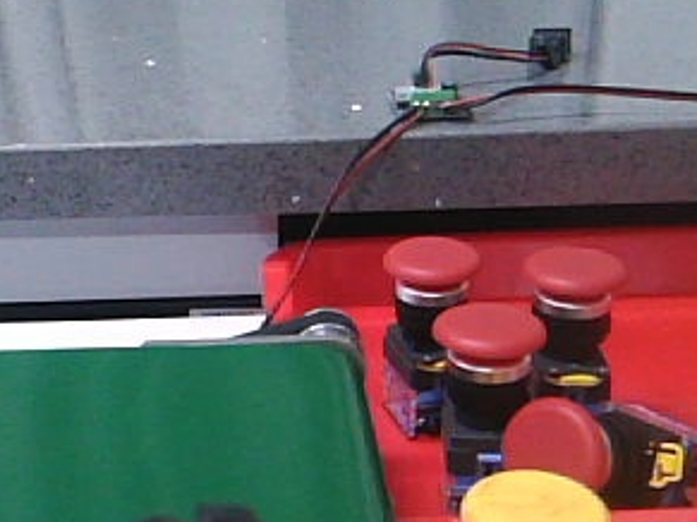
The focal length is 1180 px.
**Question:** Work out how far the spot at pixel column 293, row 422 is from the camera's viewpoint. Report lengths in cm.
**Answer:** 37.6 centimetres

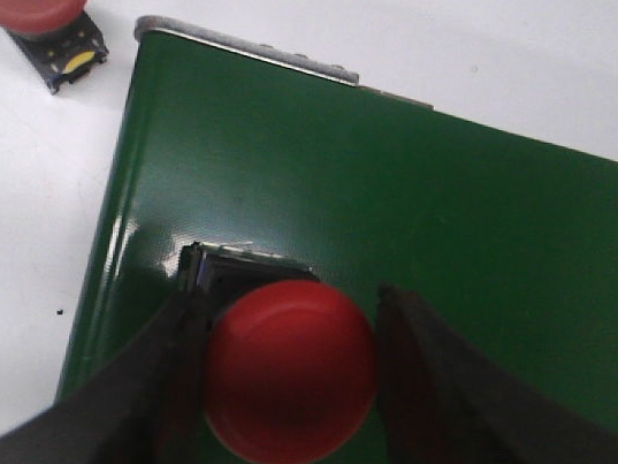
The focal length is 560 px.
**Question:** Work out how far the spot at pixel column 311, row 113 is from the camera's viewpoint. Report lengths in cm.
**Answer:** 20.4 centimetres

